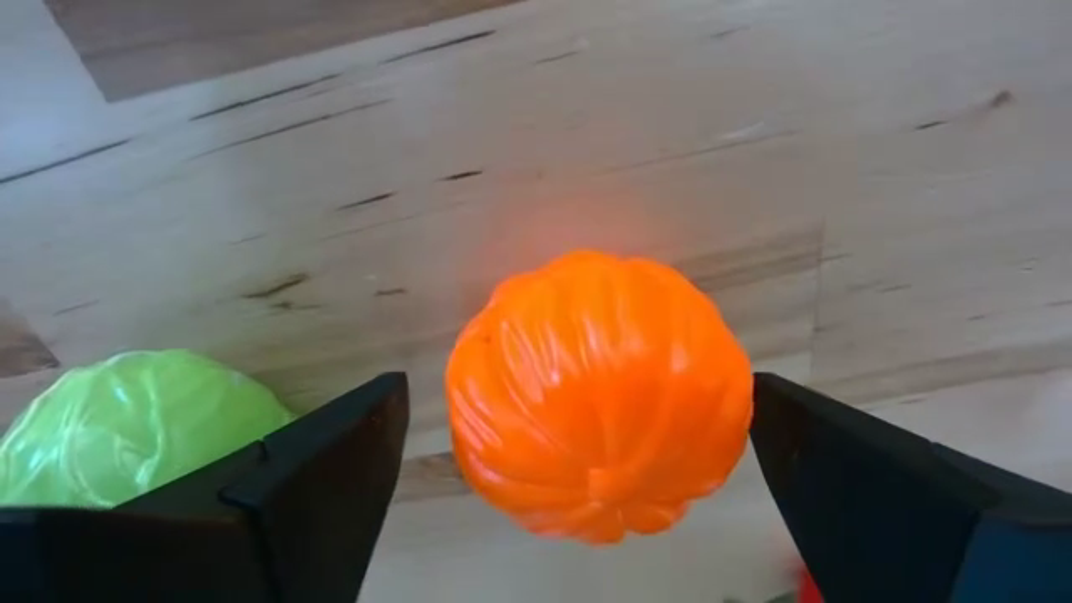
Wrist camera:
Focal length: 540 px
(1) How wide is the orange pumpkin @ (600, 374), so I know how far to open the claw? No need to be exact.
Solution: 5 cm.
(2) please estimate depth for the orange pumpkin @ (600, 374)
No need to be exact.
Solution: 8 cm.
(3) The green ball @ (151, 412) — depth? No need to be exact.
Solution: 8 cm.
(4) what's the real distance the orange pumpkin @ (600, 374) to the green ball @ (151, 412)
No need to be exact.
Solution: 7 cm.
